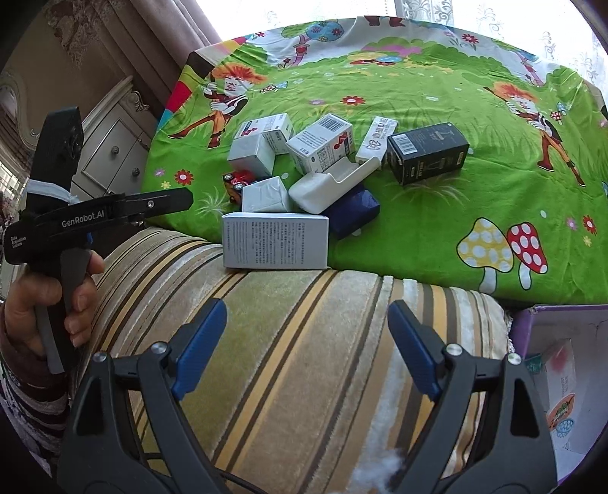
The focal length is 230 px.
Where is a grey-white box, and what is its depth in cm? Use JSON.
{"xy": [276, 240], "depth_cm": 17.4}
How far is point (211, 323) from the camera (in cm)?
9.4
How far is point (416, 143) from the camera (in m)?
0.197
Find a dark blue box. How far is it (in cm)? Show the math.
Position in the image: (353, 211)
Edge pixels: (339, 199), (361, 227)
Size in the image = √((361 - 339)² + (227 - 199)²) = 36 px
True size ≈ 3.3 cm
Depth = focal length × true size / size in the image = 230 × 3.3 / 36 = 21.1 cm
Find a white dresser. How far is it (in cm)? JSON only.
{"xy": [114, 152], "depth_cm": 47.7}
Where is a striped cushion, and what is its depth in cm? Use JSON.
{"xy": [304, 342], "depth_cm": 12.1}
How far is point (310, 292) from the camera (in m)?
0.156
